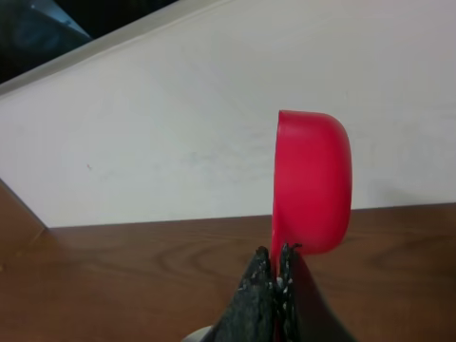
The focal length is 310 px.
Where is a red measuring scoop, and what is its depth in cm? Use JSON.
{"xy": [313, 167], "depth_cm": 10.3}
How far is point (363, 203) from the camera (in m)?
0.511
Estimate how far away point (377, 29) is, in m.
0.365
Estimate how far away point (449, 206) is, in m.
0.457
